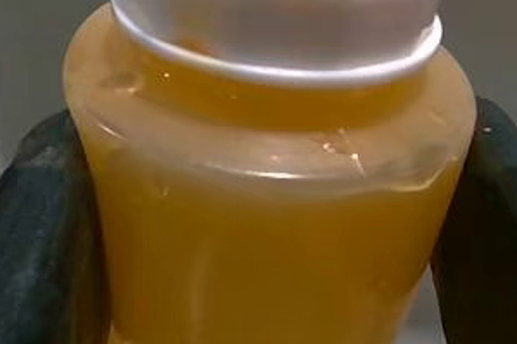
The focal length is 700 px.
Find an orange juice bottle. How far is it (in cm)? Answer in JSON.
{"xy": [272, 108], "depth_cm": 6.5}
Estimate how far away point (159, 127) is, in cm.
6.8
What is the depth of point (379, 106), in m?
0.068
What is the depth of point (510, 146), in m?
0.074
